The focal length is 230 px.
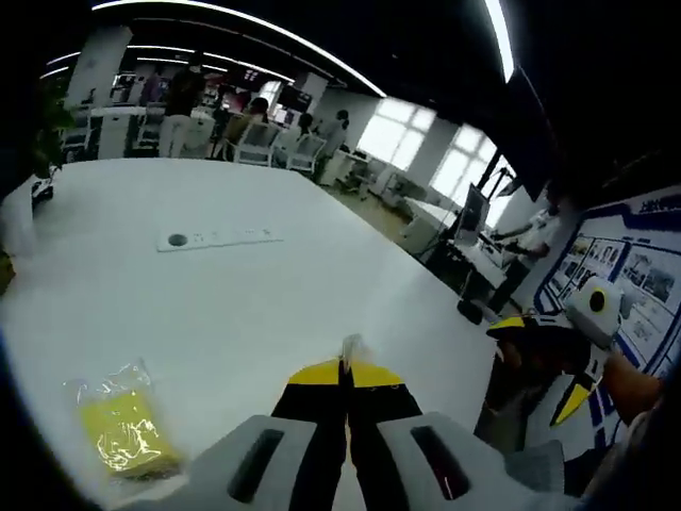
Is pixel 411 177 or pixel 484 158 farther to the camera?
pixel 411 177

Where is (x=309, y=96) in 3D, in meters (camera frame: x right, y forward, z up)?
(-0.580, 2.970, 2.586)

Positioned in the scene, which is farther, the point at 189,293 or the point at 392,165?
the point at 392,165

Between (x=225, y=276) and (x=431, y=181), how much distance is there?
16.504 feet

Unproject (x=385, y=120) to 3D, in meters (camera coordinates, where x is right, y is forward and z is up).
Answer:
(1.032, 4.899, 3.396)

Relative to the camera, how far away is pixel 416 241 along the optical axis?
10.188 ft

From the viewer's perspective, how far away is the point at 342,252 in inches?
23.19

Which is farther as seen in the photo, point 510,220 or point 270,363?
point 510,220

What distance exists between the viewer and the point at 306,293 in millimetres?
403

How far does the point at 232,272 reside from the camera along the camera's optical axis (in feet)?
1.18

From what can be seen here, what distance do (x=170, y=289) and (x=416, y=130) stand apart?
5.58m

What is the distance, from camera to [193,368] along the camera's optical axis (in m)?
0.19

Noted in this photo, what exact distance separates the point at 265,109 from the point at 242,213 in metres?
2.19

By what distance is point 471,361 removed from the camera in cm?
42.0

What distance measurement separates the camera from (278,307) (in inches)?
13.54

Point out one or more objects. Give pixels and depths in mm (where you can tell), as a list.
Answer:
- yellow silicone block [123, 426]
- white table [265, 308]: 330 mm

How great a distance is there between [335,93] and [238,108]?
4.27 m

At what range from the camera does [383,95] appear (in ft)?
15.05
